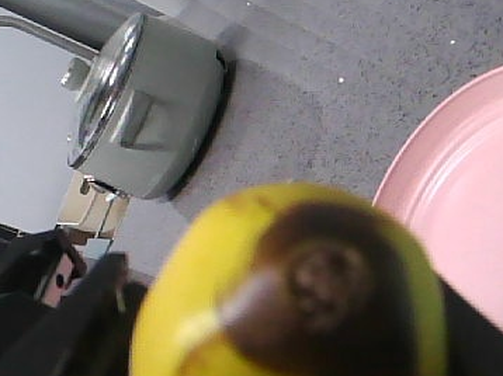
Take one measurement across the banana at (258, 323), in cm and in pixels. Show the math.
Physical size: about 3.5 cm
Opposite edges: (136, 323), (444, 323)
Size in pixels = 444 - 136 = 308 px
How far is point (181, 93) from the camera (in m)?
0.880
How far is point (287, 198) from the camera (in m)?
0.078
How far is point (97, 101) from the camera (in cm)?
88.8
